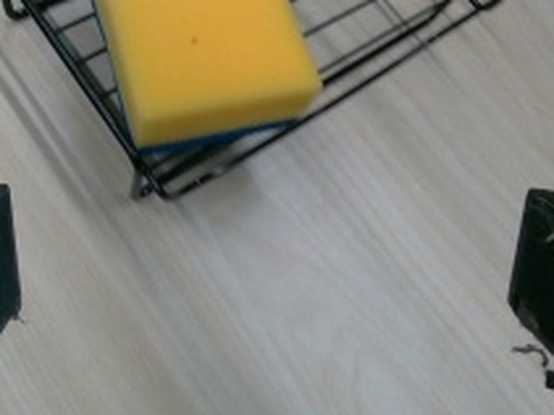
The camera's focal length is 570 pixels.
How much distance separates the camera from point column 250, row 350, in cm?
Roughly 23.7 cm.
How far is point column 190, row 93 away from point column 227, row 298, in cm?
About 9.3 cm.
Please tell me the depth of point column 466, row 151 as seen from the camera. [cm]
About 30.1 cm from the camera.
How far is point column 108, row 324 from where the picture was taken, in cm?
Maybe 22.3 cm.
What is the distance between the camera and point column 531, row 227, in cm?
I'd say 9.3 cm.
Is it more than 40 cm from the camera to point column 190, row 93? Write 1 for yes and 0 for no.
0
